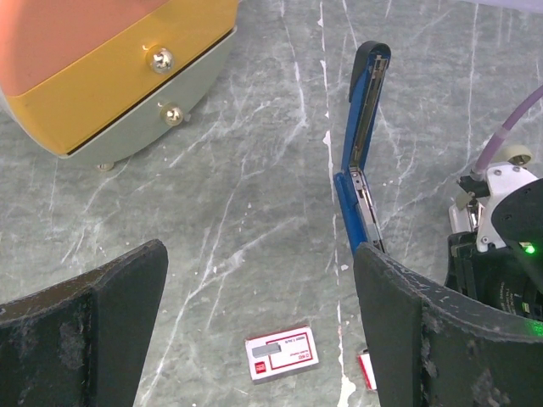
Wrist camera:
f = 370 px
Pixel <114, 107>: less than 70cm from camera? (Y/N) Y
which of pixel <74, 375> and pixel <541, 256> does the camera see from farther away pixel <541, 256>
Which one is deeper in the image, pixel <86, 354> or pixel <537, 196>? pixel <537, 196>
